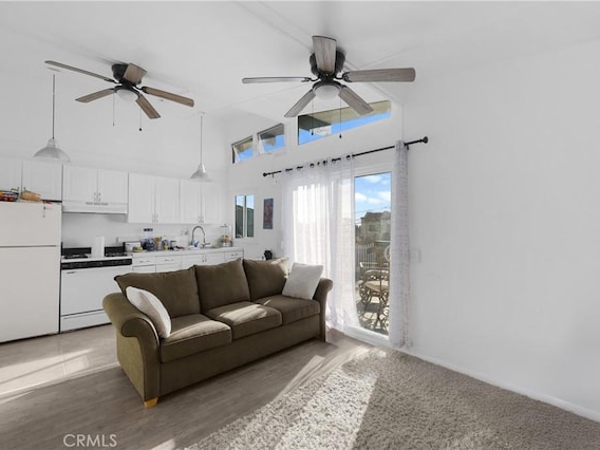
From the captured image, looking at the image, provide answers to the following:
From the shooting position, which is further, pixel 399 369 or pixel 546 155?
pixel 399 369

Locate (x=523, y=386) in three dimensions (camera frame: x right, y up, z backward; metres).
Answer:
(1.95, -1.40, -2.52)

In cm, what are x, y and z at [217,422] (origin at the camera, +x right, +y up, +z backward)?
(-60, -144, -219)

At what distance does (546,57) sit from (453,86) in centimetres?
75

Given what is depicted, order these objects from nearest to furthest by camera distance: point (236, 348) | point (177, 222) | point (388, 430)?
point (388, 430) < point (236, 348) < point (177, 222)

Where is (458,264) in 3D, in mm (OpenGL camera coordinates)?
(1605, -398, -2939)

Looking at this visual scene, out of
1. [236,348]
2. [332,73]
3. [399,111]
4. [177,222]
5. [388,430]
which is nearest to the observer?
[388,430]

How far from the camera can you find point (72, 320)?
13.4ft

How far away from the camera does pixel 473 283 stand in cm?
284

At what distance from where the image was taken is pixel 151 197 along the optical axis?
529 cm

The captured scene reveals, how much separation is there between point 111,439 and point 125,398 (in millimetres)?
496

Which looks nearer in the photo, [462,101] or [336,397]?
[336,397]

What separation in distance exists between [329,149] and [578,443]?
12.3ft

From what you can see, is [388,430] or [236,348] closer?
[388,430]

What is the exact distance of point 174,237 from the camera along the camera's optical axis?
5863 mm

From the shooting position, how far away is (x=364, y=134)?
3805mm

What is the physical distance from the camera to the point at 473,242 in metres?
2.84

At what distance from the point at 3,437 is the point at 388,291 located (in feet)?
11.6

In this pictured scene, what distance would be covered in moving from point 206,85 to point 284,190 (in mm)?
1902

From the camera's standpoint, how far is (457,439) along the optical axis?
1953 mm

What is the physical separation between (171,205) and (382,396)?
186 inches

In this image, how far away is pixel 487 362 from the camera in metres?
2.74

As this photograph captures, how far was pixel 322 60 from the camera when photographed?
2246mm
